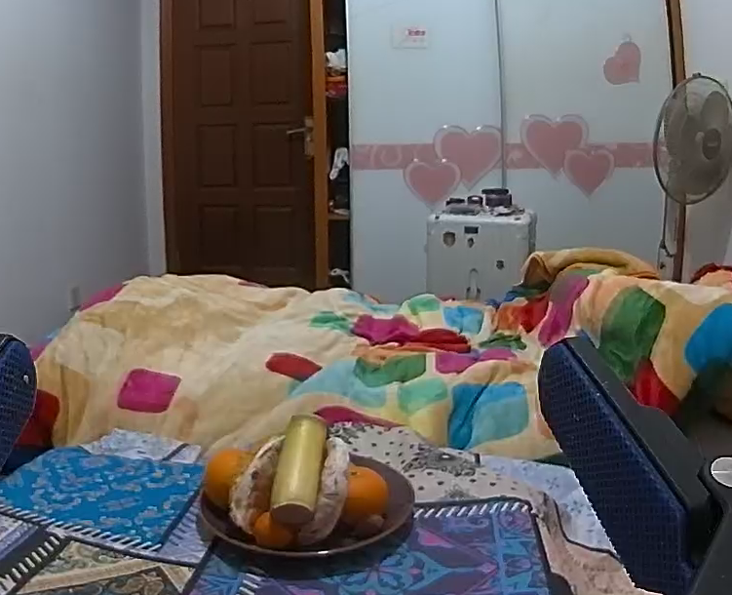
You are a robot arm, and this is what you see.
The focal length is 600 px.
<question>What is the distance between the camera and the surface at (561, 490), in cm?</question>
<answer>About 72.1cm.</answer>
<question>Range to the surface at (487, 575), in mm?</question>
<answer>About 440mm.</answer>
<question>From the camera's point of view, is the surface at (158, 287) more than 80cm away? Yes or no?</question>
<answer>Yes.</answer>
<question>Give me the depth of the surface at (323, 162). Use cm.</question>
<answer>About 228.5cm.</answer>
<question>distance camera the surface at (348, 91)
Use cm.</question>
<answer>About 225.7cm.</answer>
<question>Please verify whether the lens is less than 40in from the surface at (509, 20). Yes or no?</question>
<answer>No.</answer>
